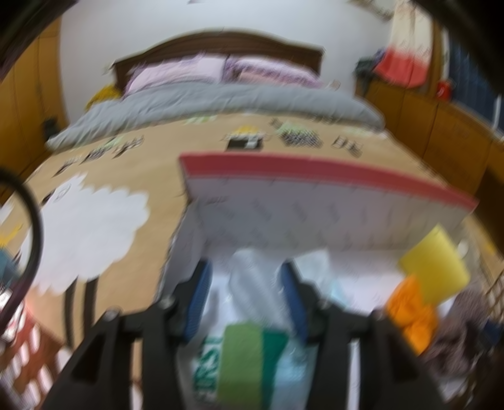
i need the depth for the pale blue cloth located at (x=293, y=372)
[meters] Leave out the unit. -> 0.079
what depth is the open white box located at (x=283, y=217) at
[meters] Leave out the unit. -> 0.136
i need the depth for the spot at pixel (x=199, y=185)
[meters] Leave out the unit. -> 0.116
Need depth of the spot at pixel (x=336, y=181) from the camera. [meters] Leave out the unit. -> 0.106
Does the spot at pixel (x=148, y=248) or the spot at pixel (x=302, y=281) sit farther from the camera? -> spot at pixel (x=148, y=248)
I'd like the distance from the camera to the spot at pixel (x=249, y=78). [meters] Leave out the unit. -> 1.002
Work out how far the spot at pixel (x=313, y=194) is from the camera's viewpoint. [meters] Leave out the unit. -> 0.116
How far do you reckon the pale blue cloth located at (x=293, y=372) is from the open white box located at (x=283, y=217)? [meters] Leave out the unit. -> 0.103
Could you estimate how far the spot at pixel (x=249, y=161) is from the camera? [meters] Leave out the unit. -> 0.102
